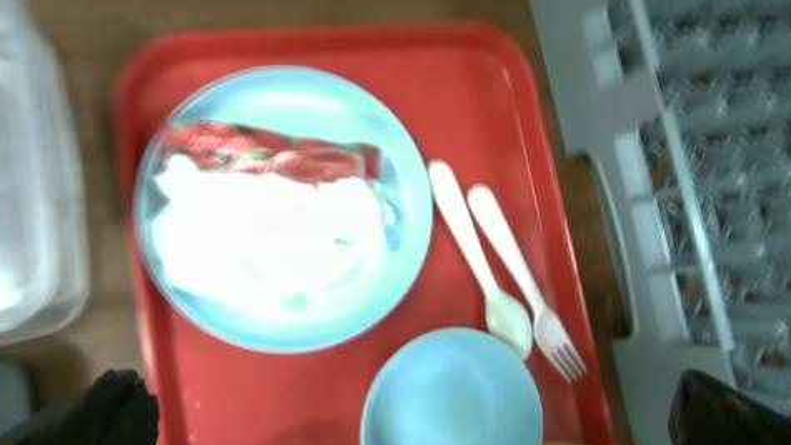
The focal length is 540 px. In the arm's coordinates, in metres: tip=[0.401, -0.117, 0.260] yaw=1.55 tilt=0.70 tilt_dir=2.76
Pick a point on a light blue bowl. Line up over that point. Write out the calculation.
Light blue bowl: pixel (452, 419)
Going straight down, the gripper lands at: (293, 335)
Offset right in the picture: about 0.110 m
Offset up in the picture: about -0.057 m
Picture right, in the arm's axes = (cos(yaw), sin(yaw)) = (cos(1.55), sin(1.55)) = (0.021, 1.000)
Picture up, in the arm's axes = (-sin(yaw), cos(yaw)) = (-1.000, 0.021)
Move = offset right * picture right + offset up * picture up = 0.110 * (0.021, 1.000) + (-0.057) * (-1.000, 0.021) = (0.059, 0.109) m
Target = tip + move = (0.401, -0.117) + (0.059, 0.109) = (0.460, -0.008) m
Length of the move = sqrt(0.059^2 + 0.109^2) = 0.124 m
Lined up before moving (within 0.02 m)? 0.124 >= 0.02, so no
